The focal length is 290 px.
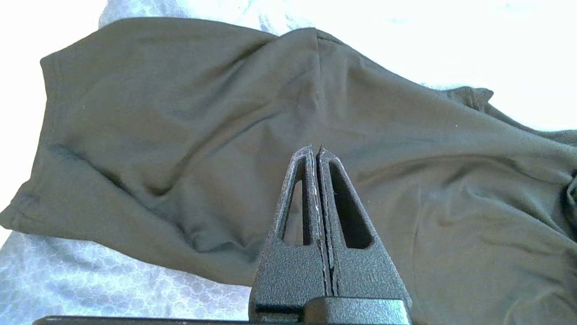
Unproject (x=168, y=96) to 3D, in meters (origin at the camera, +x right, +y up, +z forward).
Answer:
(-0.082, 0.051, 0.203)

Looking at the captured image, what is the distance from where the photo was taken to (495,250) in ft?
0.817

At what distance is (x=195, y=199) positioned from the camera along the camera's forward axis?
205mm

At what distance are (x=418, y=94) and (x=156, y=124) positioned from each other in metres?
0.204

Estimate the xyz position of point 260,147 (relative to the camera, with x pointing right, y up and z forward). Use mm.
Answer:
(-19, 15, 211)

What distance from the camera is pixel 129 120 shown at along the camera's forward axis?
20.0cm

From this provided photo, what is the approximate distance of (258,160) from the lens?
0.210 metres

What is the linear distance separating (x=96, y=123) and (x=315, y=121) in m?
0.153

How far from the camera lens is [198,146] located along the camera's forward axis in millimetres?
204

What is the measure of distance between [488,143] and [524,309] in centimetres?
15.0

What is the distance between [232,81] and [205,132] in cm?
4.1

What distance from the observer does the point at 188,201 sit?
0.670 ft

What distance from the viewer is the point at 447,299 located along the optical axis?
0.241 m

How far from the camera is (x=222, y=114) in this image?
204mm
